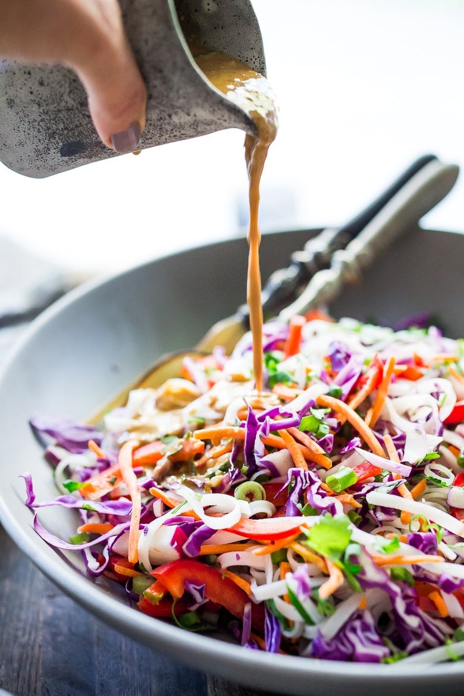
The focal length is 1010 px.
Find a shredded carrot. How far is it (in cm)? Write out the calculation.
Location: (132, 494)
Endpoints: (127, 441), (135, 562)
Size in pixels = sqrt((135 - 127)^2 + (562 - 441)^2) = 121 px
Real size ≈ 5.4 cm
Distance from the camera = focal length * real size / size in pixels = 1010 * 5.4 / 121 = 45.1 cm
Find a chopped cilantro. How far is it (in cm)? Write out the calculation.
Location: (329, 536)
Endpoints: (314, 551), (348, 519)
Size in pixels = sqrt((348 - 314)^2 + (551 - 519)^2) = 47 px
Real size ≈ 1.8 cm
Distance from the camera = focal length * real size / size in pixels = 1010 * 1.8 / 47 = 38.7 cm
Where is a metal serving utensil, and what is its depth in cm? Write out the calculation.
Location: (329, 275)
Endpoints: (93, 422), (457, 172)
Size in pixels = sqrt((457 - 93)^2 + (422 - 172)^2) = 442 px
Real size ≈ 25.4 cm
Distance from the camera = focal length * real size / size in pixels = 1010 * 25.4 / 442 = 58.0 cm
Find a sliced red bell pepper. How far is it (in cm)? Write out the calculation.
Location: (212, 588)
Endpoints: (163, 565), (263, 614)
Size in pixels = sqrt((263 - 163)^2 + (614 - 565)^2) = 111 px
Real size ≈ 4.5 cm
Distance from the camera = focal length * real size / size in pixels = 1010 * 4.5 / 111 = 40.9 cm
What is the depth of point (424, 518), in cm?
40.6
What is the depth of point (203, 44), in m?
0.430
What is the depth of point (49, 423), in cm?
50.8
